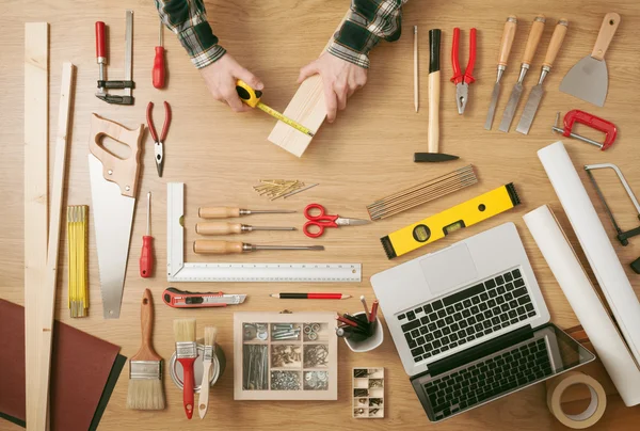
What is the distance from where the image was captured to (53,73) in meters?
1.44

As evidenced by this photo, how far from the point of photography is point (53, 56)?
144 centimetres

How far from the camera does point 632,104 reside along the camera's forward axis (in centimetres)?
144

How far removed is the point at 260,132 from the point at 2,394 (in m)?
0.98

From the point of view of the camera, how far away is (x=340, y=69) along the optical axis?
1346 mm

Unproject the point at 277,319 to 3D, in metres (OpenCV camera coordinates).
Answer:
(-0.11, 0.26, 1.34)

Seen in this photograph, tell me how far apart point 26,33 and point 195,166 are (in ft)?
1.92

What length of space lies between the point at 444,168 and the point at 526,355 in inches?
20.5

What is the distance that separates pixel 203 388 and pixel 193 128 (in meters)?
0.67

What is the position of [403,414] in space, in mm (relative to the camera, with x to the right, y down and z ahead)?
(222, 528, 1404)

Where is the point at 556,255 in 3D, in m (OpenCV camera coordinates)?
(0.61, 0.10, 1.37)

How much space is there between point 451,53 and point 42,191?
116 cm

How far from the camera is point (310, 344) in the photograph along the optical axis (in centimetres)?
135

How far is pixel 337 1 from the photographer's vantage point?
4.75 feet

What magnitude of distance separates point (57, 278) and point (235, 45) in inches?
31.2

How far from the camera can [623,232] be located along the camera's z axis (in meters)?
1.42

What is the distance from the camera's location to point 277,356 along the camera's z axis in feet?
4.51

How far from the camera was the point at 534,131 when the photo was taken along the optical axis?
1436 millimetres
